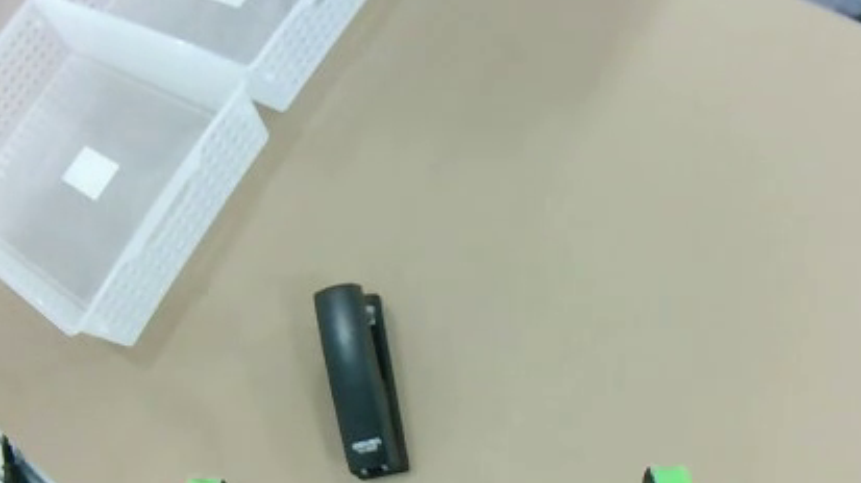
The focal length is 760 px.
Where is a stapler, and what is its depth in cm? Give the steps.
Location: (357, 382)
Endpoints: (344, 283), (378, 478)
Size in pixels = sqrt((378 - 344)^2 + (478 - 283)^2) = 198 px
True size: about 11.8 cm
Distance from the camera = focal length * true size / size in pixels = 760 * 11.8 / 198 = 45.3 cm
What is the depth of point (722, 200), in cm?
47.6
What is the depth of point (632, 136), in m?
0.505
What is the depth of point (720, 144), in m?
0.489
